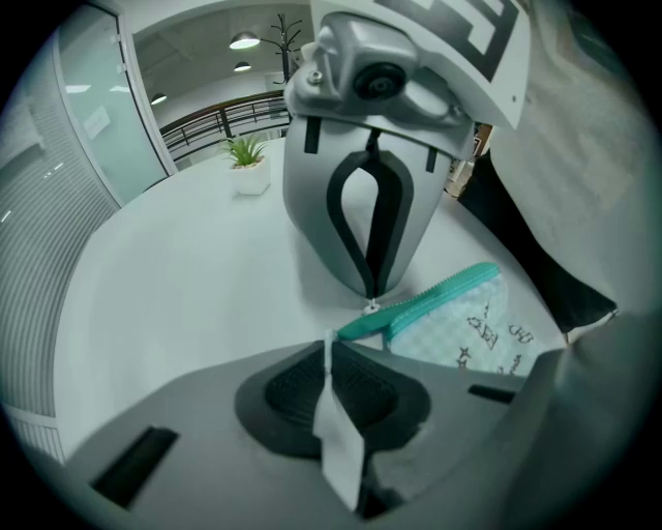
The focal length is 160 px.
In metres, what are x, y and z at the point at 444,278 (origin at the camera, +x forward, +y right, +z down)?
(0.133, 0.113, 0.013)

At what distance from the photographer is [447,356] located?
7.4 centimetres

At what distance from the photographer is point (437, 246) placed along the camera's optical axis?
157 mm

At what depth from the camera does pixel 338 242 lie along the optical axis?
0.325 ft

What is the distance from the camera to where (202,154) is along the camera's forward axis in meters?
1.634

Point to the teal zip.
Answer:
[433,300]

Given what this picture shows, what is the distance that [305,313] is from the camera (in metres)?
0.116

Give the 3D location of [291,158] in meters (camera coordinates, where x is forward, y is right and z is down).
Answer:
(0.074, -0.021, -0.059)

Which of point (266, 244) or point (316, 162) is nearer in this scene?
point (316, 162)

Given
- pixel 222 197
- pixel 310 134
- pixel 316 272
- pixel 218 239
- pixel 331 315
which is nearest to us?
pixel 310 134

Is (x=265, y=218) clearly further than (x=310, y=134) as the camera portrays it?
Yes

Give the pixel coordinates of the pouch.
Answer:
[487,331]

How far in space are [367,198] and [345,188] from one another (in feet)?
0.122

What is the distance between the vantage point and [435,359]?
0.076 metres

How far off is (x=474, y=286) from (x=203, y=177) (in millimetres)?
484

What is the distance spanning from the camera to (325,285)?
0.425 ft

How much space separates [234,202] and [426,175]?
236 mm

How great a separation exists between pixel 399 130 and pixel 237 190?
22.3 centimetres

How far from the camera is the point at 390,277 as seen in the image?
11.3 cm
